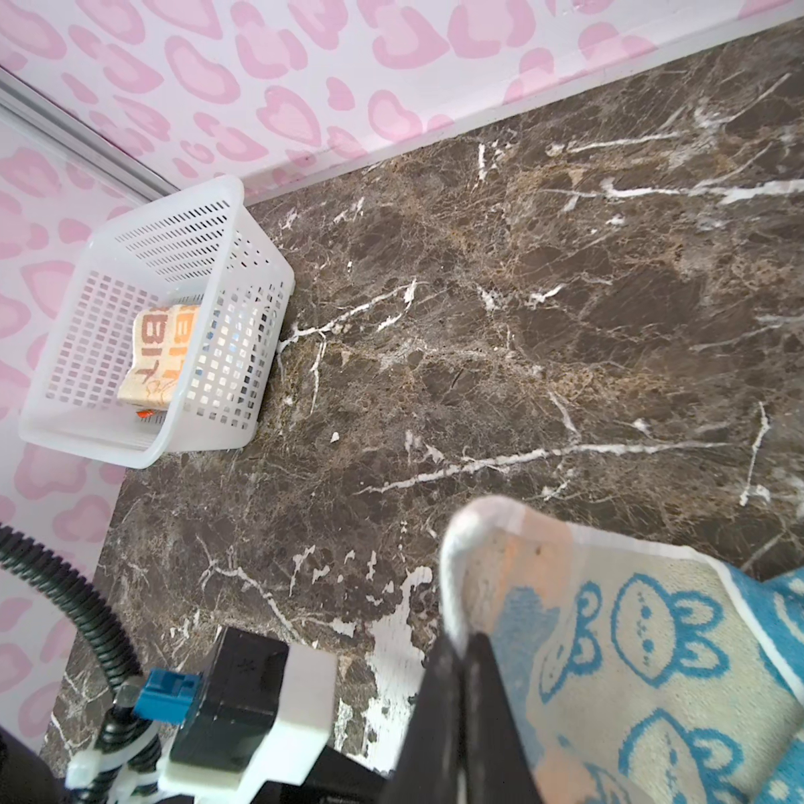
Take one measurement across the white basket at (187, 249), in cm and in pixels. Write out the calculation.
Real size ≈ 26.3 cm
Opposite edges: (126, 466), (202, 184)
Size in pixels = √((202 - 126)² + (466 - 184)²) = 292 px
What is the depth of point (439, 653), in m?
0.085
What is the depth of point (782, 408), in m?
0.246
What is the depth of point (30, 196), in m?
0.555
